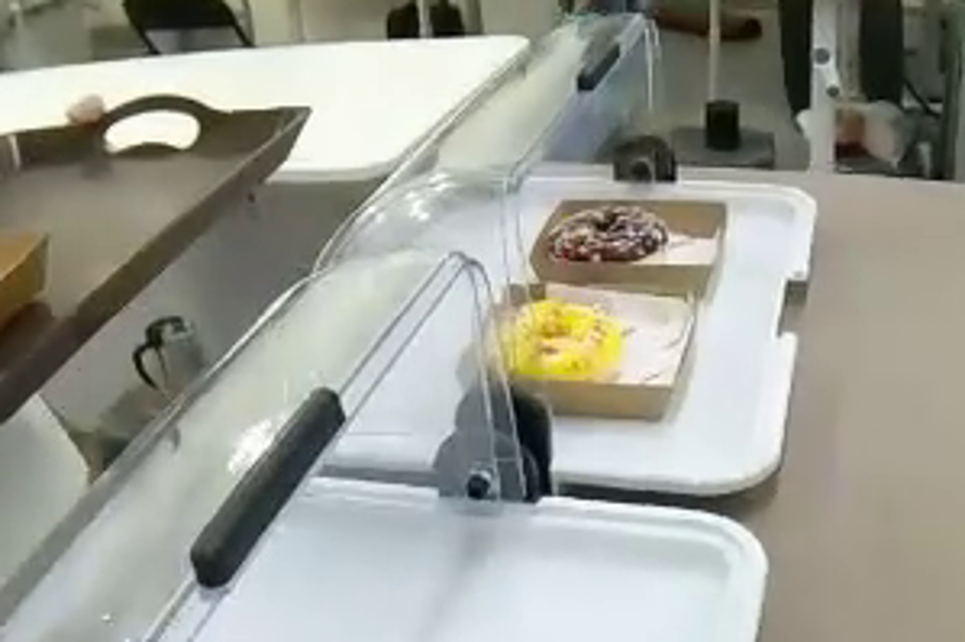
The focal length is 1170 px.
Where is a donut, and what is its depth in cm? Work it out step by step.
Position in the image: (618, 230)
Opposite edges: (553, 233), (666, 233)
Span in pixels = 666 - 553 = 113 px
Real span: about 8.7 cm
Depth = focal length * real span / span in pixels = 1170 * 8.7 / 113 = 90.1 cm
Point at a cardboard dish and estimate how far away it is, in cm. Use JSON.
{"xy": [682, 269], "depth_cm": 84.6}
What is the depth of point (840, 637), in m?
0.571
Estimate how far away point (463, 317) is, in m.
0.553
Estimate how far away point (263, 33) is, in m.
4.015
